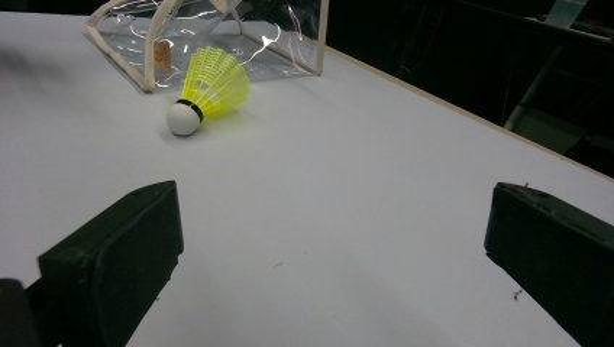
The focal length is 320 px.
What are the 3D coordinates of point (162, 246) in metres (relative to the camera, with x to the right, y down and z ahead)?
(-0.034, 0.018, 0.075)

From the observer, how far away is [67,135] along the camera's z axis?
24.2 cm

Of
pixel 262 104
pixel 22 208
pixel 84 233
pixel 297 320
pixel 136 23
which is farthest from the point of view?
pixel 136 23

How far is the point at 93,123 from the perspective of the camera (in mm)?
261

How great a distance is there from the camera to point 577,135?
1.334 m

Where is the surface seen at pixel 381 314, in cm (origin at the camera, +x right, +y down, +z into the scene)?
(4.1, 7.6, 16.9)

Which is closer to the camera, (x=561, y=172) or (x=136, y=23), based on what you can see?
(x=561, y=172)

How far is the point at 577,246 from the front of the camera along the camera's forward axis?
6.3 cm

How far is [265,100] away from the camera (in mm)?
361

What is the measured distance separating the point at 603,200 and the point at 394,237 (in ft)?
0.873

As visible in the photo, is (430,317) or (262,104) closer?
(430,317)

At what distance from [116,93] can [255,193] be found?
0.194 meters

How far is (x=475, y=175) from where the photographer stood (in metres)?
0.313

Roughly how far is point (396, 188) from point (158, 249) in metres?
0.224

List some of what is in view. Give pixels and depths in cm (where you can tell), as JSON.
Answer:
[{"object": "shuttlecock", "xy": [206, 90], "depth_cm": 27.4}, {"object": "bag", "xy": [217, 36]}]

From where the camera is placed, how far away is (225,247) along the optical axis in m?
0.185

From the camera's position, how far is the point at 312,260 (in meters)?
0.190

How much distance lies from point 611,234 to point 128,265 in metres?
0.095
